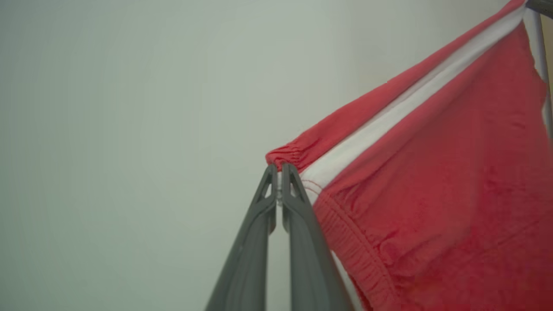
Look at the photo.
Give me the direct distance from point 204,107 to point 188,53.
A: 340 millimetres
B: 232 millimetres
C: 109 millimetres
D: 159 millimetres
C: 109 millimetres
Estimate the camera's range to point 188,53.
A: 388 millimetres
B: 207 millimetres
A: 388 millimetres
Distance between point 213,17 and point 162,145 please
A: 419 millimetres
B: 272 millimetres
B: 272 millimetres
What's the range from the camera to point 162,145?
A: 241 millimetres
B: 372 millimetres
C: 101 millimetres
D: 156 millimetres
B: 372 millimetres
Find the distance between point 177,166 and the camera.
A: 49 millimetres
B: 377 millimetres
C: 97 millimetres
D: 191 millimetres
B: 377 millimetres
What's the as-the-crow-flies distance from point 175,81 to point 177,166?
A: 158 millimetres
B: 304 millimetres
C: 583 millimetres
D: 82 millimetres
A: 158 millimetres
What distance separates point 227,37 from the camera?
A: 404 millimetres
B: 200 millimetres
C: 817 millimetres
A: 404 millimetres
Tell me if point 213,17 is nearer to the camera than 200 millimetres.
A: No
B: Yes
A: No
